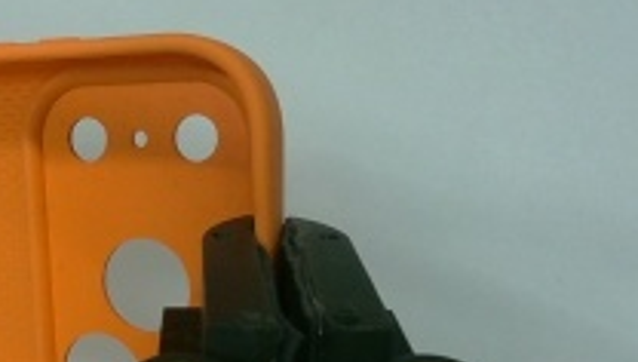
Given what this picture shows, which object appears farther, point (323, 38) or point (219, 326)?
point (323, 38)

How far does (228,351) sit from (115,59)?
4.6 centimetres

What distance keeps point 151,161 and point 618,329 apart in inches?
7.15

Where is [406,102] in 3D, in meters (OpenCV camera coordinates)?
(0.029, -0.027, 0.244)

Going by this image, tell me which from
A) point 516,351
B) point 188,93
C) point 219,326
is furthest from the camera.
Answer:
point 516,351

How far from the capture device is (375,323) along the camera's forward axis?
0.223ft

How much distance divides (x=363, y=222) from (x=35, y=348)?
0.450ft

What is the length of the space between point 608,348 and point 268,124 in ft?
0.58

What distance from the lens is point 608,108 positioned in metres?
0.25

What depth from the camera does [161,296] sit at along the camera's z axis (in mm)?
203

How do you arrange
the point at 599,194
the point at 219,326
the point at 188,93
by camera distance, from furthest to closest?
the point at 599,194 > the point at 188,93 > the point at 219,326

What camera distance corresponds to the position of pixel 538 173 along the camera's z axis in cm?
24.0

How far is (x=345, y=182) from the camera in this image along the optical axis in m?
0.23

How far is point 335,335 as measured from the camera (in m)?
0.07

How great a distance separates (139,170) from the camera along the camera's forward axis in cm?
9.4

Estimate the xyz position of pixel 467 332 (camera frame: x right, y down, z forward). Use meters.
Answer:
(0.046, 0.048, 0.216)

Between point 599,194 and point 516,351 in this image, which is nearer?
point 516,351

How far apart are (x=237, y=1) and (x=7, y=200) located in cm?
16.9

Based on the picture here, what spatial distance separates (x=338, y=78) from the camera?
0.799 feet

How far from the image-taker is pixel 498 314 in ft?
0.72

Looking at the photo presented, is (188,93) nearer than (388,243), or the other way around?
(188,93)

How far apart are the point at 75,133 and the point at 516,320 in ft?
0.54

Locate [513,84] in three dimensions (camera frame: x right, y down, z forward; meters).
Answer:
(0.067, -0.034, 0.252)
